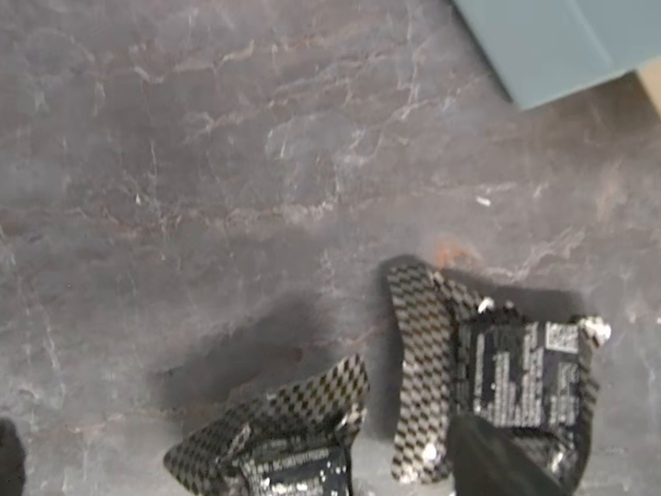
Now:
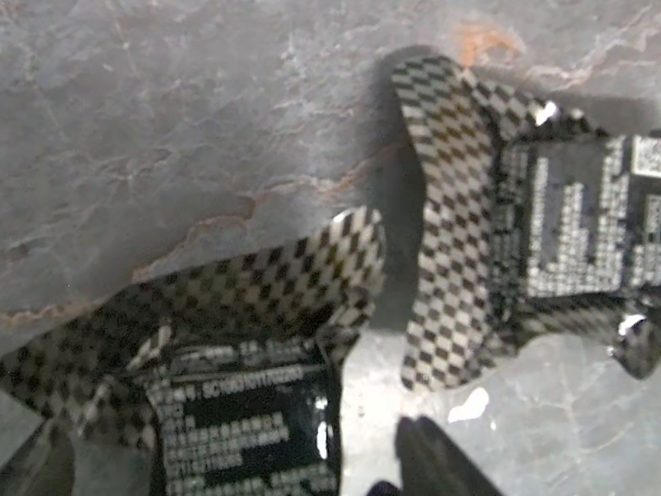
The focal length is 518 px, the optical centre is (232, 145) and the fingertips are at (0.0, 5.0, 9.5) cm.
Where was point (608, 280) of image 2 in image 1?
[531, 419]
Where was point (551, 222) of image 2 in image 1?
[488, 377]
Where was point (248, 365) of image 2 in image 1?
[296, 449]
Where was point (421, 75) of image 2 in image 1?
[405, 277]
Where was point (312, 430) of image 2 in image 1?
[335, 489]
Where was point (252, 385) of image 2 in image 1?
[300, 461]
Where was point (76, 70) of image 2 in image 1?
[204, 269]
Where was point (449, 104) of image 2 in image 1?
[422, 297]
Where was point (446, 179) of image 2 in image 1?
[417, 346]
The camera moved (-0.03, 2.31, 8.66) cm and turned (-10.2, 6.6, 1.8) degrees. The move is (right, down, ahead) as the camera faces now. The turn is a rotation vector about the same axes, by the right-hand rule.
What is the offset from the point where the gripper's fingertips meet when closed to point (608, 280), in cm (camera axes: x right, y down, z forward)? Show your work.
Same point in image 1: (531, 419)
Lens distortion: small
Without the rotation = (531, 419) rotated by (10.2, -6.6, -1.8) degrees = (445, 292)
Disparity in x = 445 - 608 = -163 px
Pixels from centre = 445 - 232 = 213 px
Depth = (focal length * move right - pixels from centre * move ahead) / disparity = (518 * (-0.03) - 213 * 8.66) / (-163) = (-15.54 - 1844.58) / (-163) = -1860.12 / (-163) = 11.4 cm
Right of the camera ~ 8.3 cm
Down from the camera ~ 2.8 cm
Offset = (right, down, depth) - fingertips = (8.3, 2.8, 11.4) - (0.0, 5.0, 9.5) = (8.3, -2.2, 1.9) cm
If I closed now, would that point be between the fingertips? no
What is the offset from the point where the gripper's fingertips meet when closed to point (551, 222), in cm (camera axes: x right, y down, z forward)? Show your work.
Same point in image 1: (488, 377)
Lens distortion: small
Without the rotation = (488, 377) rotated by (10.2, -6.6, -1.8) degrees = (410, 259)
Disparity in x = 410 - 551 = -141 px
Pixels from centre = 410 - 232 = 178 px
Depth = (focal length * move right - pixels from centre * move ahead) / disparity = (518 * (-0.03) - 178 * 8.66) / (-141) = (-15.54 - 1541.48) / (-141) = -1557.02 / (-141) = 11.0 cm
Right of the camera ~ 6.8 cm
Down from the camera ~ 1.5 cm
Offset = (right, down, depth) - fingertips = (6.8, 1.5, 11.0) - (0.0, 5.0, 9.5) = (6.8, -3.5, 1.5) cm
If I closed now, would that point be between the fingertips? no
